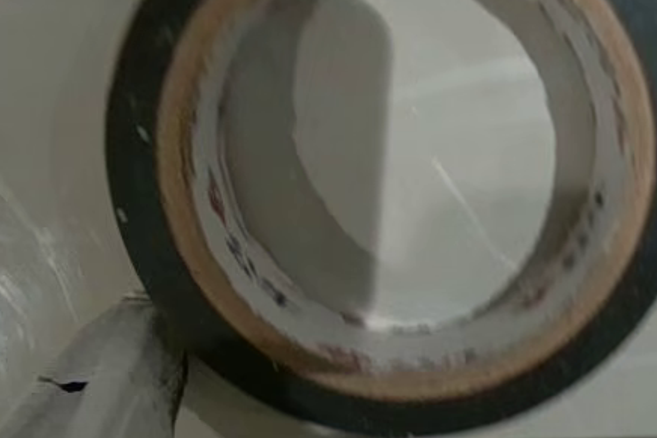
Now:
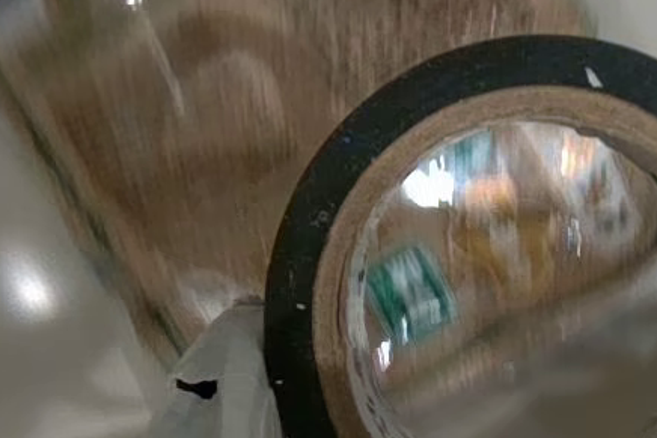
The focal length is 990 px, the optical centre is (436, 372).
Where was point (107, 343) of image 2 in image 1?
out of view
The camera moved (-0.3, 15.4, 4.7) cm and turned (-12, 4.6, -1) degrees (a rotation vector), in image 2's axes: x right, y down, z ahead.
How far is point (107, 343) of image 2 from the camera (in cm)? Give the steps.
Match in image 1: out of view, so can't triangulate
Estimated depth ≈ 40.9 cm
